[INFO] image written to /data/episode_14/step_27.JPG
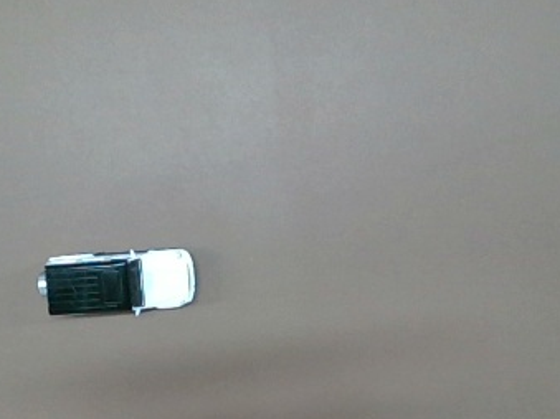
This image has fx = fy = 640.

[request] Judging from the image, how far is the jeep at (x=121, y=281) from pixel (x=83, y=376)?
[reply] 11.2cm.
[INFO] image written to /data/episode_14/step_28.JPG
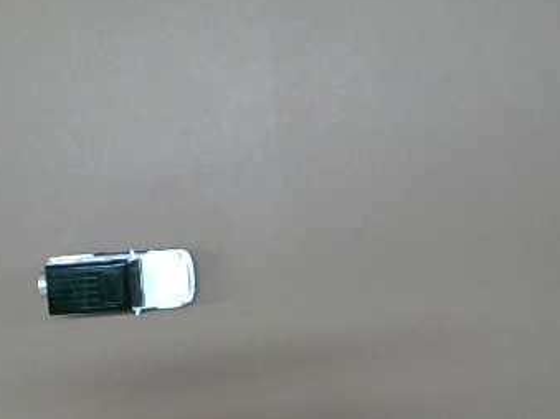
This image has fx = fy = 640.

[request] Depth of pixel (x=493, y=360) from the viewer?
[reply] 59.3cm.
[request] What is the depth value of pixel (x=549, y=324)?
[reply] 59.6cm.
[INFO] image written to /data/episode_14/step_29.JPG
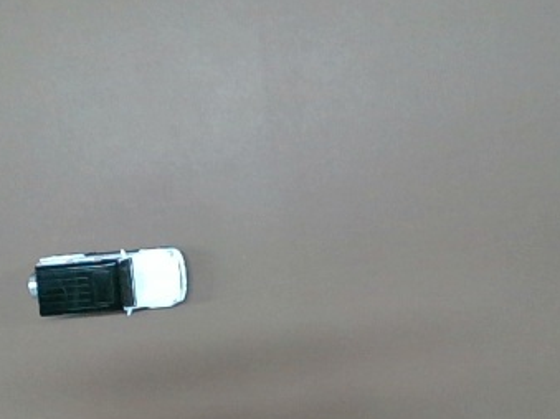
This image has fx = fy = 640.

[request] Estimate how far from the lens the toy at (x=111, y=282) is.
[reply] 52.4cm.
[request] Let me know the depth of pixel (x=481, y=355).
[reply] 59.0cm.
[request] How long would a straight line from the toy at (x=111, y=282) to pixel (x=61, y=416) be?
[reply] 14.9cm.
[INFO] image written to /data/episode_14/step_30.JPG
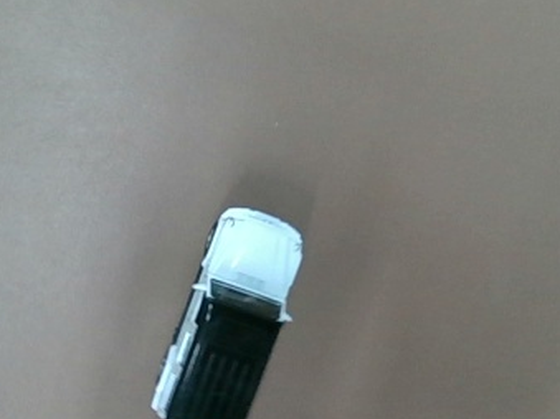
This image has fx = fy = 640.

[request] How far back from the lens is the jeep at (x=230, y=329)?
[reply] 33.2cm.
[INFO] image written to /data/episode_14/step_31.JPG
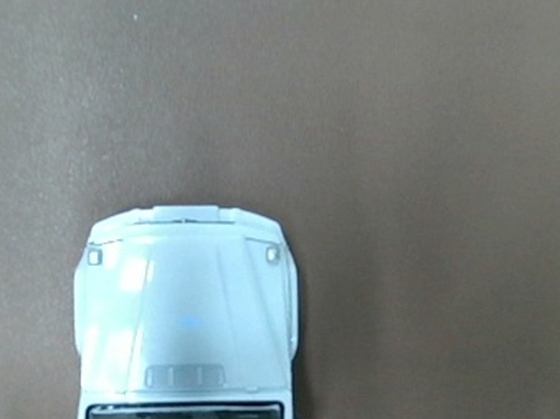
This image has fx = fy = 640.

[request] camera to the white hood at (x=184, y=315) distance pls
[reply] 13.2cm.
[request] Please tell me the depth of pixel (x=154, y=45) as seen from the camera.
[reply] 16.5cm.
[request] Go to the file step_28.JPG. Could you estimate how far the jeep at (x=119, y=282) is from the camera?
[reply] 52.8cm.
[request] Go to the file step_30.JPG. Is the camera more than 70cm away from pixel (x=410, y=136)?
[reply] No.
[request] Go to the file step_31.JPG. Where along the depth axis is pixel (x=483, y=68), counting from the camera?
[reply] 17.2cm.
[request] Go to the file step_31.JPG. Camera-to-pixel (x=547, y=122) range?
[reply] 17.3cm.
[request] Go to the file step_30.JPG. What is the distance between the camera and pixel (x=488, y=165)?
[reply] 40.8cm.
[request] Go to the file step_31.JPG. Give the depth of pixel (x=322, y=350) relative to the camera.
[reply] 16.6cm.
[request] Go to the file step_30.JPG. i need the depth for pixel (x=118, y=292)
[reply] 36.2cm.
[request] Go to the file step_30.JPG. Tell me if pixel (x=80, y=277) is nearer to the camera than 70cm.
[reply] Yes.
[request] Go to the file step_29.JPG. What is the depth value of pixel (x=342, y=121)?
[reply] 57.7cm.
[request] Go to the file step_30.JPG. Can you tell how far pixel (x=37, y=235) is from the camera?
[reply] 35.2cm.
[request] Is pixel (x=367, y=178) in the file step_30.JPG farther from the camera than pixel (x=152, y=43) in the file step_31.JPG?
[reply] Yes.
